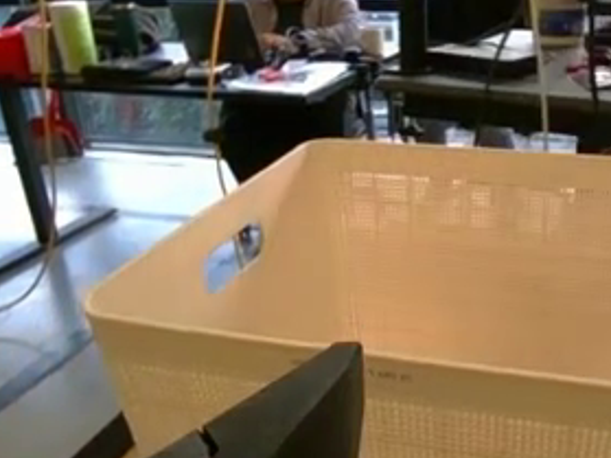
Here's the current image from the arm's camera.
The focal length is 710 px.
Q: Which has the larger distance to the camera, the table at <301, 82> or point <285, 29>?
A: point <285, 29>
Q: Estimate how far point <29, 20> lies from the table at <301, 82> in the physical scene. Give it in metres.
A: approx. 0.946 metres
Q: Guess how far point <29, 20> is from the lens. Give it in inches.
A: approx. 95.7 inches
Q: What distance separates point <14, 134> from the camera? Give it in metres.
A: approx. 2.889 metres
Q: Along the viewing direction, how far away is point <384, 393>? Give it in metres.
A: approx. 0.244 metres
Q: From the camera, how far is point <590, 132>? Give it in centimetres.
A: approx. 98.4 centimetres
